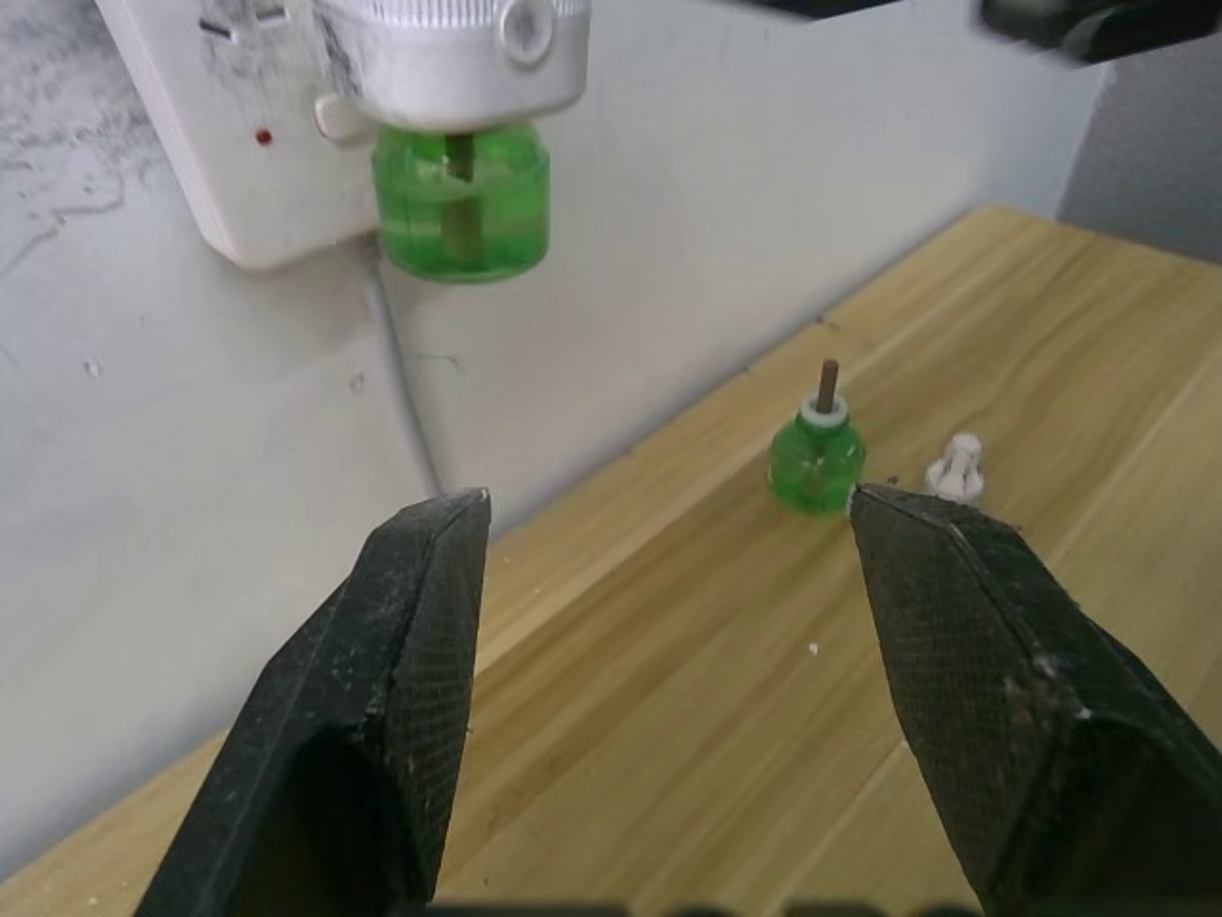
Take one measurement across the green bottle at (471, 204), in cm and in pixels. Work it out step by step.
Physical span ≈ 4.2 cm
Edge pixels: (379, 206), (549, 203)
Span in the image = √((549 - 379)² + (206 - 203)²) = 170 px
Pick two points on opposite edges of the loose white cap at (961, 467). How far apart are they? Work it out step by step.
Physical span ≈ 2.1 cm
Edge pixels: (936, 459), (981, 474)
Span in the image = √((981 - 936)² + (474 - 459)²) = 47 px
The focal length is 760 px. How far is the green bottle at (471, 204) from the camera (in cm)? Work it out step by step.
Distance = focal length · physical span / span in the image = 760 · 4.2 / 170 = 18.8 cm
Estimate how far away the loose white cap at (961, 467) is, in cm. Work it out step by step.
Distance = focal length · physical span / span in the image = 760 · 2.1 / 47 = 34.0 cm
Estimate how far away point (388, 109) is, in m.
0.159
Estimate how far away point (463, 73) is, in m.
0.155
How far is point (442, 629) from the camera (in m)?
0.074
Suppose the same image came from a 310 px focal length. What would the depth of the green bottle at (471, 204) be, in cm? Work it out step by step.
Distance = focal length · physical span / span in the image = 310 · 4.2 / 170 = 7.7 cm
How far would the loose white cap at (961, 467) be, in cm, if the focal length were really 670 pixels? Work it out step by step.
Distance = focal length · physical span / span in the image = 670 · 2.1 / 47 = 29.9 cm
